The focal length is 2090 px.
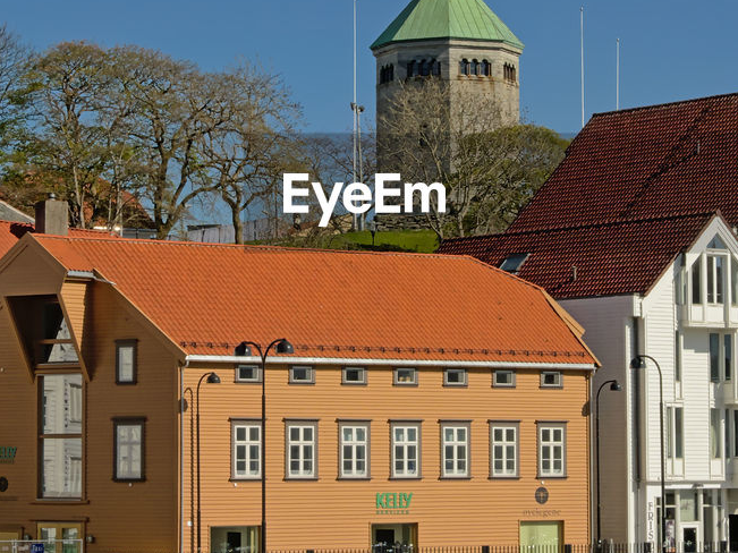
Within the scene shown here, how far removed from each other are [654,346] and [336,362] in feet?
39.7

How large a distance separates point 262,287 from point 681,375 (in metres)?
14.9

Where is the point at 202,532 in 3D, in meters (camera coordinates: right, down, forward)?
(-4.83, 7.42, 61.31)

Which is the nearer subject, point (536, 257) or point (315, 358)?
point (315, 358)

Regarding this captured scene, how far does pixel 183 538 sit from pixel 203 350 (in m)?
5.47

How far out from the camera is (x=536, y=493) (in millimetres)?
68038

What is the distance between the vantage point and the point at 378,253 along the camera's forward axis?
71.6 meters

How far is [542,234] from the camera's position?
254 feet

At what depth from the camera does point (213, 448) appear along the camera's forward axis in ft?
203

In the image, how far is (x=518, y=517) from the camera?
222 feet

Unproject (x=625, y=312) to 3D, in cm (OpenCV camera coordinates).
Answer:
(858, 120, 6973)

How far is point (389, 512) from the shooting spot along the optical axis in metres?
65.1

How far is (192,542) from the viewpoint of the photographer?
6099 centimetres

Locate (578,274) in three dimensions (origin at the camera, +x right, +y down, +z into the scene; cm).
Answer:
(736, -5, 7305)

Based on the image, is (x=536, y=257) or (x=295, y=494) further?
(x=536, y=257)

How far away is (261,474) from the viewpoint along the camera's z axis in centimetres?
6268

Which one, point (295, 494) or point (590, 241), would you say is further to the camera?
point (590, 241)

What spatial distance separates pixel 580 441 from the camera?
69.5 metres

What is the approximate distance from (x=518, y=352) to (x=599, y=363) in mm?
3962

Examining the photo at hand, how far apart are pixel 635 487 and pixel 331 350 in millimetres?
12209

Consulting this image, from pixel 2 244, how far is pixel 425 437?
62.9 ft
